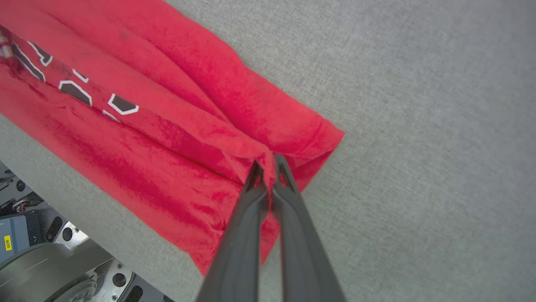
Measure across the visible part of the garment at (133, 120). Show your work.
Actual size ≈ 15.3 cm
Opposite edges: (88, 178), (206, 29)
Apparent size = √((206 - 88)² + (178 - 29)²) = 190 px
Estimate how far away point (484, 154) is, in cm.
14.3
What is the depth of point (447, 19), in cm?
15.0
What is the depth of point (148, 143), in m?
0.159
